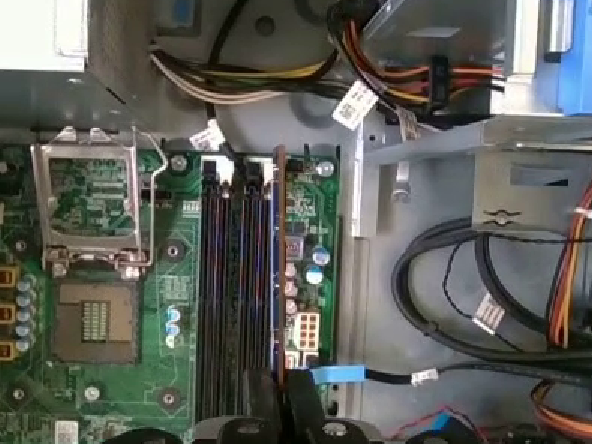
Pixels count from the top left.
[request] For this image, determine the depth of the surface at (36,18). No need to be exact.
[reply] Around 14 cm.
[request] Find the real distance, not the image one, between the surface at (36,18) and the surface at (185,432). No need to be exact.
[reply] Around 22 cm.
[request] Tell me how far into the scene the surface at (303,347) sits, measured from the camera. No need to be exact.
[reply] Around 29 cm.
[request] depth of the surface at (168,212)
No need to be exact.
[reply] Around 29 cm.
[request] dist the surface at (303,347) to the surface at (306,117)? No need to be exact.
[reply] Around 12 cm.
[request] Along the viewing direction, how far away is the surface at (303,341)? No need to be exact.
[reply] Around 29 cm.
